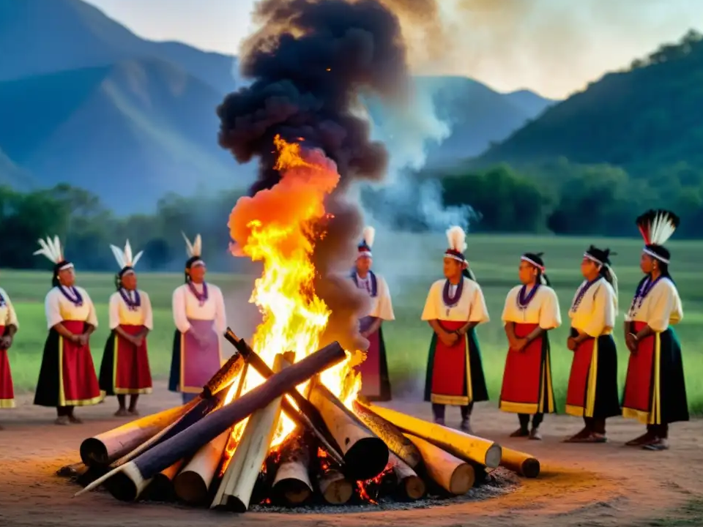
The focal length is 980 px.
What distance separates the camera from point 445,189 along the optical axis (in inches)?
702

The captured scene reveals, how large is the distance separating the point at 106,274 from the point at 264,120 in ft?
39.6

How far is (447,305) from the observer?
999 cm

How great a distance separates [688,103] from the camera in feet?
63.9

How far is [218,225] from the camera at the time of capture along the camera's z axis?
19478 millimetres

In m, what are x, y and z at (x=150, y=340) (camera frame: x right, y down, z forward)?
(-3.39, 1.30, 16.55)

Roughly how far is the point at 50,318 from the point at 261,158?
11.4 ft

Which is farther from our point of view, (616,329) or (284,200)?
(616,329)

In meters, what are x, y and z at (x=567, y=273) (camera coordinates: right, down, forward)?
(3.79, 0.17, 17.27)

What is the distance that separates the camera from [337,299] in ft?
28.4

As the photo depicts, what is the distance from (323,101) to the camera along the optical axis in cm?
819

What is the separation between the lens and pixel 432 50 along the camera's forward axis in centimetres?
874

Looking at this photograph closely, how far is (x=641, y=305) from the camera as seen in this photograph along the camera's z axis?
908cm

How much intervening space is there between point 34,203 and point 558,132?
35.2 feet

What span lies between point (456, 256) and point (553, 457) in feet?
7.88

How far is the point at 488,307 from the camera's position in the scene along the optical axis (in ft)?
55.4

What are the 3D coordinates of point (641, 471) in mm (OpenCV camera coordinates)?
(2282, 1638, 7753)

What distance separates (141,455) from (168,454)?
0.57 feet

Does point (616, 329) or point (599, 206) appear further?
point (599, 206)

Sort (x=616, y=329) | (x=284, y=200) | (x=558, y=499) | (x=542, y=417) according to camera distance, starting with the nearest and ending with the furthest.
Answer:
1. (x=558, y=499)
2. (x=284, y=200)
3. (x=542, y=417)
4. (x=616, y=329)

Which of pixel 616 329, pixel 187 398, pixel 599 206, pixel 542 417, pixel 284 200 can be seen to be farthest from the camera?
pixel 599 206

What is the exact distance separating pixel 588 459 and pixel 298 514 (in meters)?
3.27

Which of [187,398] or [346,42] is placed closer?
[346,42]
